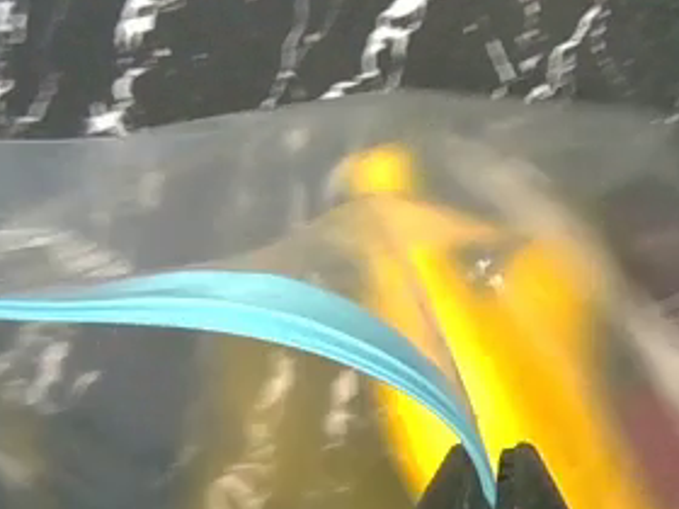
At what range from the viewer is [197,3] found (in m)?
0.493

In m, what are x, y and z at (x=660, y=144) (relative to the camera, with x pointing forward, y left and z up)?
(0.370, -0.116, 0.040)

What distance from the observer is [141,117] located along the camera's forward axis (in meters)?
0.513

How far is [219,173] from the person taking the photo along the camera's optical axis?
481 mm

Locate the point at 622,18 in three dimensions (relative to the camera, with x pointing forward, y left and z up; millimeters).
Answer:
(378, -103, 86)

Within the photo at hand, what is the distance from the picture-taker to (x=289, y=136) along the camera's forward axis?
0.462 m

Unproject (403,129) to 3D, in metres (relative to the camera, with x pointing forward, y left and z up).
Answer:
(0.429, -0.027, 0.050)

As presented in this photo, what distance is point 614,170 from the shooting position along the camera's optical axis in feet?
1.245

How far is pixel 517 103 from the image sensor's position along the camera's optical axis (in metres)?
0.402

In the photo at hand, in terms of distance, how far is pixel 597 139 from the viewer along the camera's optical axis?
384 millimetres

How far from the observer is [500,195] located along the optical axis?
15.90 inches

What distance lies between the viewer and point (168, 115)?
19.85 inches
